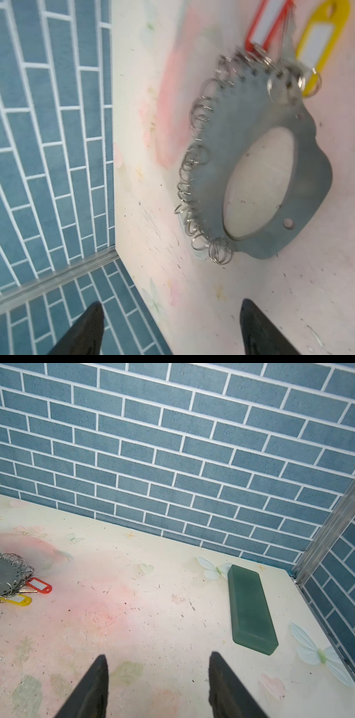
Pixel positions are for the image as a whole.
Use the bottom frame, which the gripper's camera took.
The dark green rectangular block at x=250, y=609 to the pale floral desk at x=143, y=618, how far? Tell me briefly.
Roughly 8.2 inches in a straight line.
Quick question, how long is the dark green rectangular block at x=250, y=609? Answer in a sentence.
I'd put the dark green rectangular block at x=250, y=609 at 7.5 inches.
